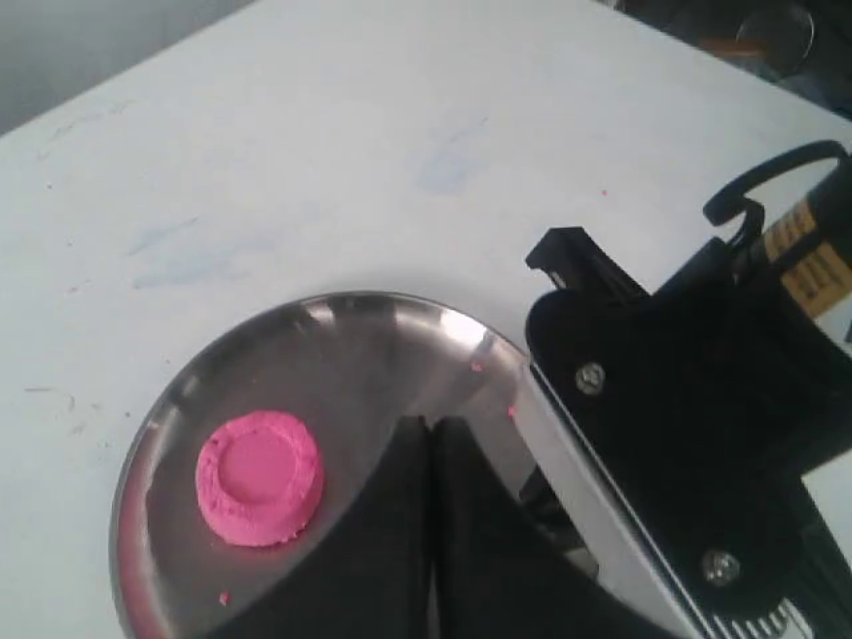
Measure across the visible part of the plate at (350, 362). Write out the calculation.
Physical size ≈ 25.5 cm
Edges: (111, 527), (516, 347)
Size in the image = √((516 - 111)² + (527 - 347)²) = 443 px
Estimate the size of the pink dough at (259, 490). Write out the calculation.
Physical size ≈ 7.0 cm
Edges: (259, 412), (259, 546)
Size in the image = 546 - 412 = 134 px
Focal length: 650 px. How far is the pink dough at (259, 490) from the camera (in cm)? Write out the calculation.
Depth = focal length · physical size / size in the image = 650 · 7.0 / 134 = 34.0 cm
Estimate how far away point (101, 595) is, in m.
0.336
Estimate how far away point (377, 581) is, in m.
0.069
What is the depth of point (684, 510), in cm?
14.7
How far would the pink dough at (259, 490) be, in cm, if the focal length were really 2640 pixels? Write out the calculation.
Depth = focal length · physical size / size in the image = 2640 · 7.0 / 134 = 137.9 cm
